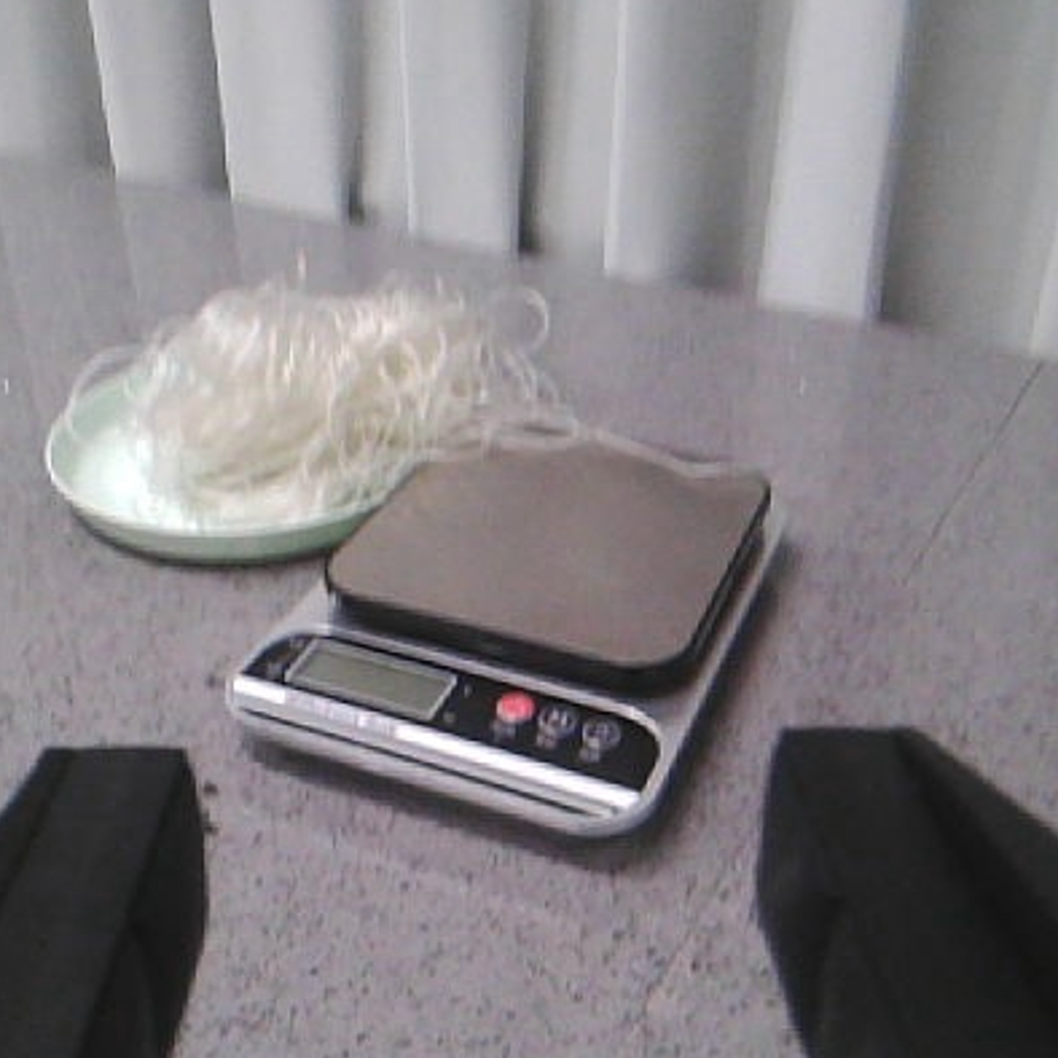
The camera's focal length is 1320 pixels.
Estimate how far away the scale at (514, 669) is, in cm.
46.3
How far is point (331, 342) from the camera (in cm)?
54.9
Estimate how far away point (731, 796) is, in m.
0.42
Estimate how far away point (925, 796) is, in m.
0.10
